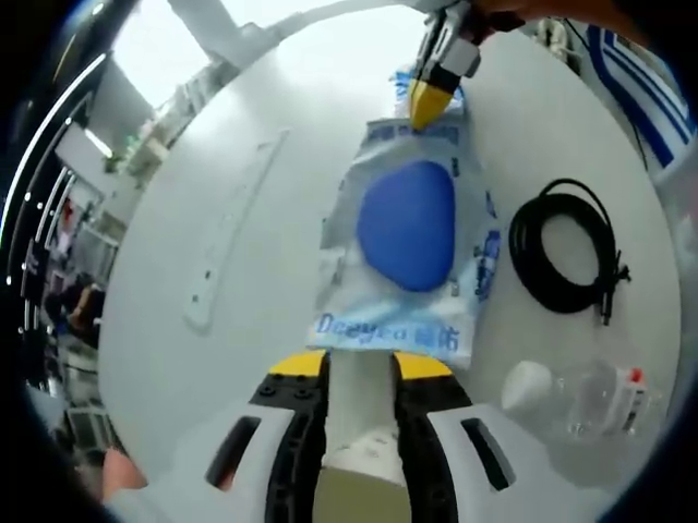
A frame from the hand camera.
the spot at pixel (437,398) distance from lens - 3 in
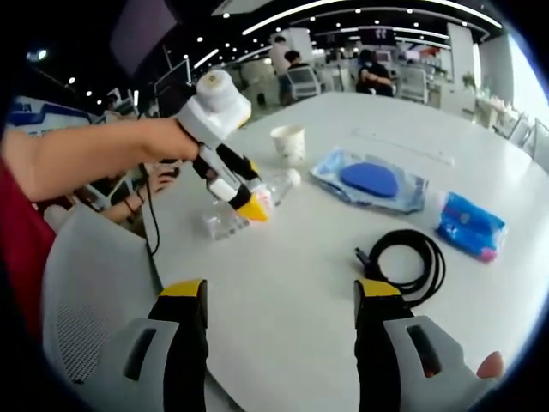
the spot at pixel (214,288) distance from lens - 9 in
